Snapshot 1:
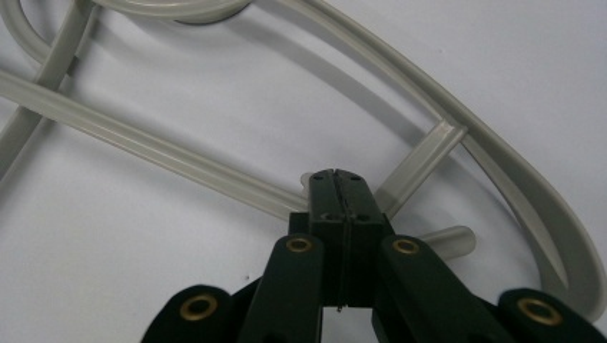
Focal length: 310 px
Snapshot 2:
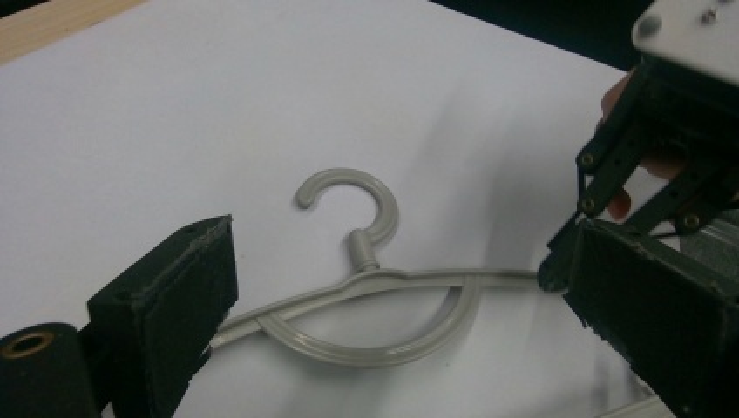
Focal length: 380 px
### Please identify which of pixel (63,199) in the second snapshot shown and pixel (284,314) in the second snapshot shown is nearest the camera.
pixel (284,314) in the second snapshot shown

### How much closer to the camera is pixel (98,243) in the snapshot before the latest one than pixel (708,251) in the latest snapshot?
13.5 cm

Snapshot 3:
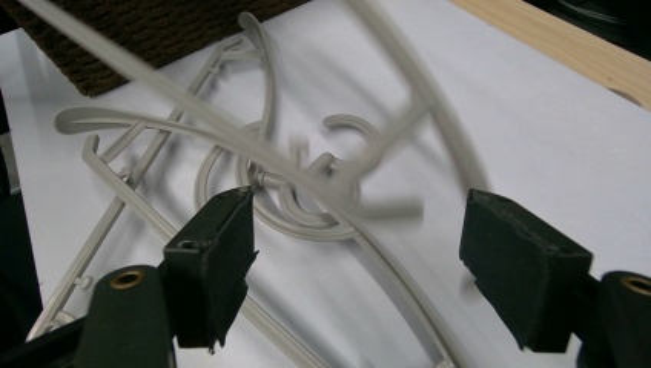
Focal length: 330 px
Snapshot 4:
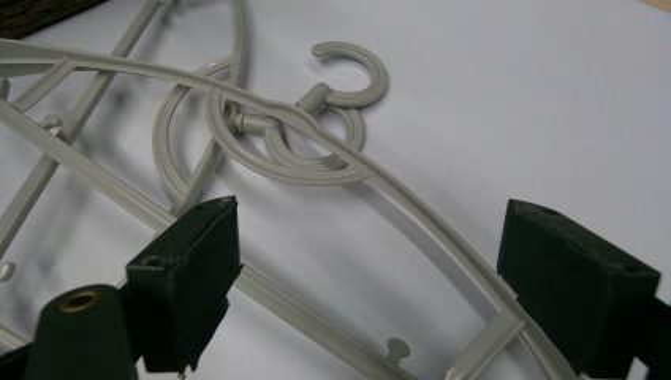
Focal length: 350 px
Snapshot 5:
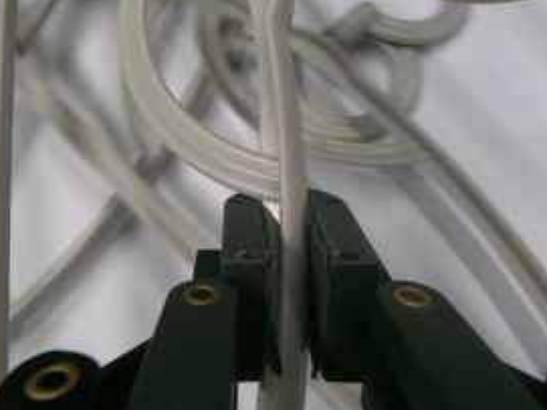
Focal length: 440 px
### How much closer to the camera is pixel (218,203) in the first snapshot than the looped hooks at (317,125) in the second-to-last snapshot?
8.4 cm

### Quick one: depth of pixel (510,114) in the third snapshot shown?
approximately 30.7 cm

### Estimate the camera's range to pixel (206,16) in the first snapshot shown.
approximately 15.8 cm

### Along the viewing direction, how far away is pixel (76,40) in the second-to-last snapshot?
approximately 29.1 cm

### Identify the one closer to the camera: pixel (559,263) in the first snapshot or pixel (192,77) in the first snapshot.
pixel (559,263) in the first snapshot

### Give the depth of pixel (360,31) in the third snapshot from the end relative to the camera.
approximately 39.6 cm

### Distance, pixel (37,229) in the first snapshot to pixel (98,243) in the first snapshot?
approximately 2.9 cm

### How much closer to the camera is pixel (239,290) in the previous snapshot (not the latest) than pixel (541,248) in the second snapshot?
7.0 cm

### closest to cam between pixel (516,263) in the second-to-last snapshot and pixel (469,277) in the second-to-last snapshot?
pixel (516,263) in the second-to-last snapshot

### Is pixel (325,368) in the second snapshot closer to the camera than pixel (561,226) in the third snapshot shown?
yes

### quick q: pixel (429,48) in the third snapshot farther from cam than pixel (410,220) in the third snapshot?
yes

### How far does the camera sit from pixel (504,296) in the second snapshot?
approximately 22.6 cm

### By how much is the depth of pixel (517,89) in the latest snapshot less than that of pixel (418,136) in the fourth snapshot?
3.1 cm

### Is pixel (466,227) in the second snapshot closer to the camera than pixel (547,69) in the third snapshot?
yes

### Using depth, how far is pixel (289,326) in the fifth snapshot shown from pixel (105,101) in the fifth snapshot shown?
approximately 17.2 cm

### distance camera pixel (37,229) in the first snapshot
approximately 13.3 cm

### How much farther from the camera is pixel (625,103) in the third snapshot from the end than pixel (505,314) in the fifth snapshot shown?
13.5 cm

